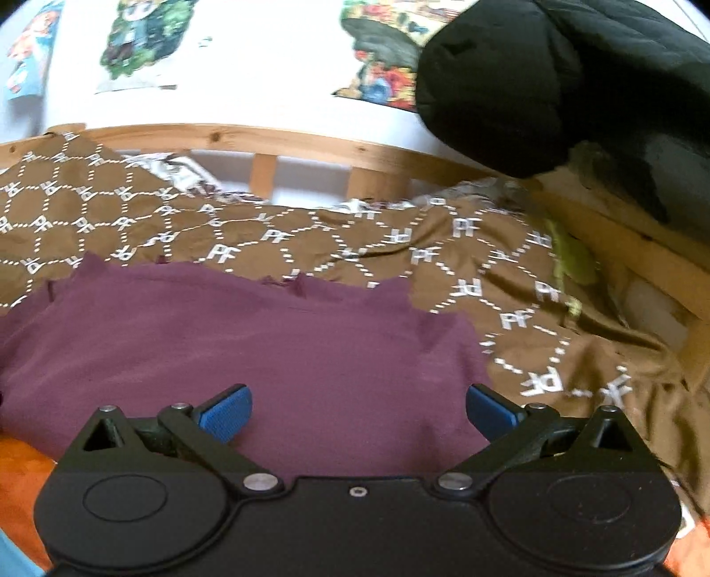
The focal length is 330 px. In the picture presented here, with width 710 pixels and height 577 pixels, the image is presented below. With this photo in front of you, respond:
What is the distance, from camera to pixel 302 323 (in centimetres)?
30.2

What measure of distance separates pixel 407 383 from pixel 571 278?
0.28m

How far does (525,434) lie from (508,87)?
0.40 metres

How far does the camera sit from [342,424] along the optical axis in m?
0.21

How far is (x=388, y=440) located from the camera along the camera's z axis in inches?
7.97

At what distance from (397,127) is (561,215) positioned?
378 millimetres

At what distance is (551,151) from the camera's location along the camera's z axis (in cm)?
34.9

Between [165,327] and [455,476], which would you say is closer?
[455,476]

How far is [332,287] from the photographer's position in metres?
0.36

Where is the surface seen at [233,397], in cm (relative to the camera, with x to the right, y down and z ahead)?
(-4.7, 3.4, 11.3)

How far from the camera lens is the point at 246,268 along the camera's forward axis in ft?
1.23

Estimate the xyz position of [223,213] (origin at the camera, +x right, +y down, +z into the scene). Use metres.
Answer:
(-0.208, -0.140, 0.460)

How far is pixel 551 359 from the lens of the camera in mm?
248

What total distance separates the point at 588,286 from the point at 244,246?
45.9cm

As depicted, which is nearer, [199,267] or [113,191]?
[199,267]

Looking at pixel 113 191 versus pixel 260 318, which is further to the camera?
pixel 113 191

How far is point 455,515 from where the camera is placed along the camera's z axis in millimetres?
46
